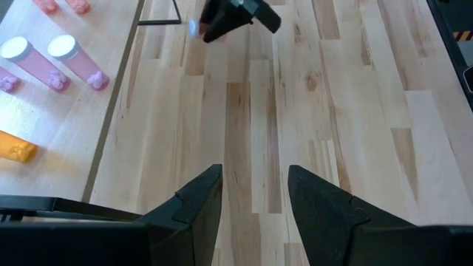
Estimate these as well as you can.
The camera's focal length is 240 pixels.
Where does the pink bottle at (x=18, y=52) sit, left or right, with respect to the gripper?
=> Left for the pink bottle at (x=18, y=52).
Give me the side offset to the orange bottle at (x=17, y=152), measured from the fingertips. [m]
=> It's 0.246 m left.
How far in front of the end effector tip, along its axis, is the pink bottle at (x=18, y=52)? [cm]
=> 14.0 cm from the fingertips.
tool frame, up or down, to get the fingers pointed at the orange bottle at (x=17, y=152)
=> Go down.
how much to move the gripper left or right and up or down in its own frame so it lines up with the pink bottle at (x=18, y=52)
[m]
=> It's 0.218 m left and 0.052 m up.
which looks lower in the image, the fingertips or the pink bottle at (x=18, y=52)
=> The fingertips are lower in the image.
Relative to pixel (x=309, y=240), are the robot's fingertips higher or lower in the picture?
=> The robot's fingertips are higher in the picture.
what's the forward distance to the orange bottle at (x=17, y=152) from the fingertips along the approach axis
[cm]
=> Something like 13.3 cm.
